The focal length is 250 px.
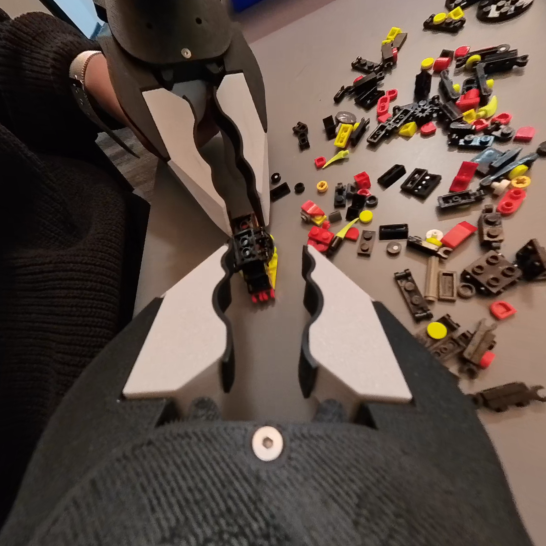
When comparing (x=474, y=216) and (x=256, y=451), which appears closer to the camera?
(x=256, y=451)

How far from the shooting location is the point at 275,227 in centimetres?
19.4

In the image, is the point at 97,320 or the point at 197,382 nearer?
the point at 197,382

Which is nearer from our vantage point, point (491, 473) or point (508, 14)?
point (491, 473)

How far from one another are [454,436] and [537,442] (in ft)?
0.300

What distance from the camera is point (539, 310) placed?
120 mm

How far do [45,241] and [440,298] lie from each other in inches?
10.92

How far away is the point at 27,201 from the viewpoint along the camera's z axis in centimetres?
19.1

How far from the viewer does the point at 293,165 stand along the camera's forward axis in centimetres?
20.8

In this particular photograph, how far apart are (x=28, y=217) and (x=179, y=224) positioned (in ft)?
0.362

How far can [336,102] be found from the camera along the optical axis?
213 millimetres

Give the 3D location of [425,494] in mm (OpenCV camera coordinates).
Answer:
(26, 38, 45)

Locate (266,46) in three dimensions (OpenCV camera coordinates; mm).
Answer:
(-7, -260, 284)

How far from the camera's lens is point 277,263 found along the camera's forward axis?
0.182 meters

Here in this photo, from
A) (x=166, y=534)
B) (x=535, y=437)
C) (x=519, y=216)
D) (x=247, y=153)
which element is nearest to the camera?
(x=166, y=534)

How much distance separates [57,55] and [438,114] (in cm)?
32.8

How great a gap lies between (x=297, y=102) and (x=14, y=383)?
0.304 meters

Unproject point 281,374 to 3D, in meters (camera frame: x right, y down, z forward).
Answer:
(0.005, 0.061, 0.155)

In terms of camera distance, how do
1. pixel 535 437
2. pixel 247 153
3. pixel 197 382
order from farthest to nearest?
pixel 247 153 → pixel 535 437 → pixel 197 382

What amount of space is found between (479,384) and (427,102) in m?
0.180

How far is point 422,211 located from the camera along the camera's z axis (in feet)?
0.510

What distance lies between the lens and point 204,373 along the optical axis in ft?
0.221

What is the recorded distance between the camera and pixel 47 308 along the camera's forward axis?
0.177 m
